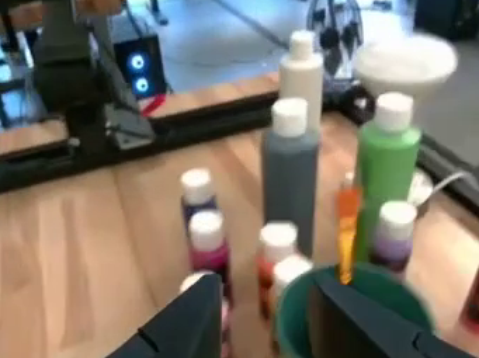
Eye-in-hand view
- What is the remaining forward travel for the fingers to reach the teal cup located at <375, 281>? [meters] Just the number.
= 0.147
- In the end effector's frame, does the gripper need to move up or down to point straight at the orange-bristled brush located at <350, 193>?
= down
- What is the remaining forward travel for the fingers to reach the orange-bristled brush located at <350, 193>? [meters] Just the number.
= 0.156
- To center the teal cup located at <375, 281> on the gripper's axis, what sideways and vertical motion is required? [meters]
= right: 0.076 and down: 0.075
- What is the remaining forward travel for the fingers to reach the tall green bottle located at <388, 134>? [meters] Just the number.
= 0.274
